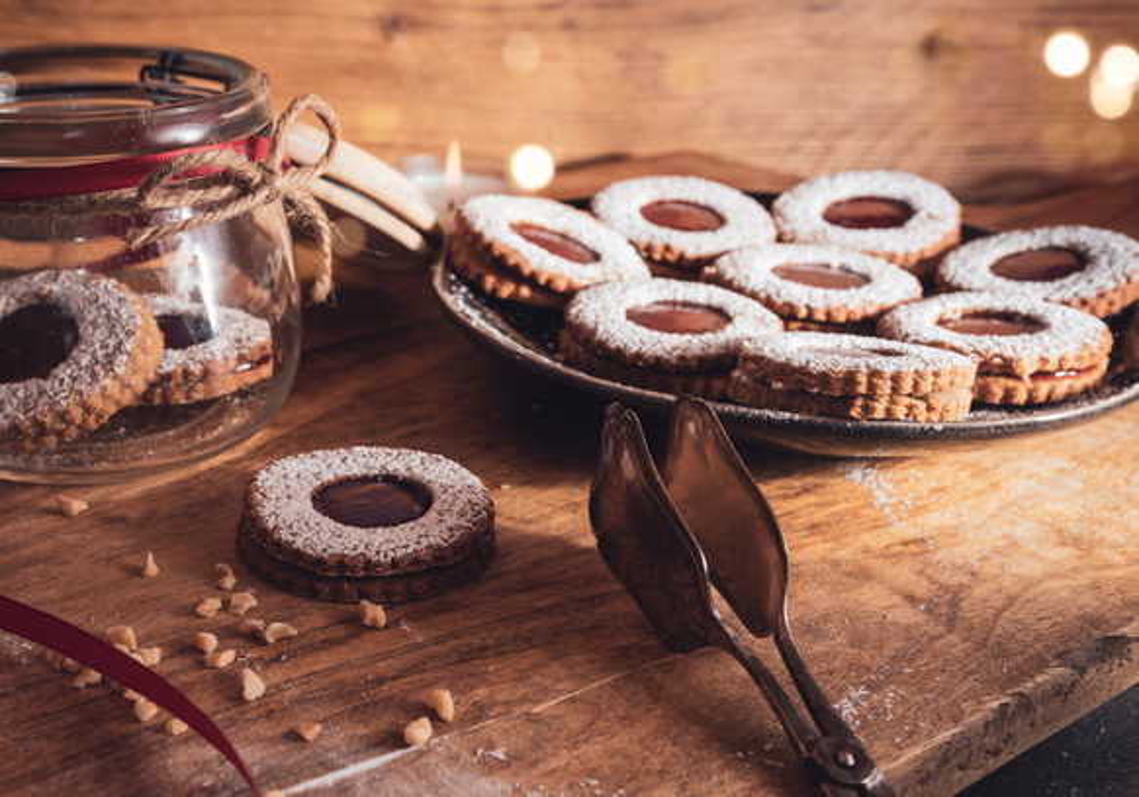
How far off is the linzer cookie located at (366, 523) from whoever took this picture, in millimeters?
338 millimeters.

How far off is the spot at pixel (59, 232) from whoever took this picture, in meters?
0.349 meters.

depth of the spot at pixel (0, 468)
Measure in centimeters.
35.9 centimeters.

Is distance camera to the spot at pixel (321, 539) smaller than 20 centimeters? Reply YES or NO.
NO.

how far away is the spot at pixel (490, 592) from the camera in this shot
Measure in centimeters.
33.3 centimeters.

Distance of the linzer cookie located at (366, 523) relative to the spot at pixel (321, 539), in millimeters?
14 millimeters.

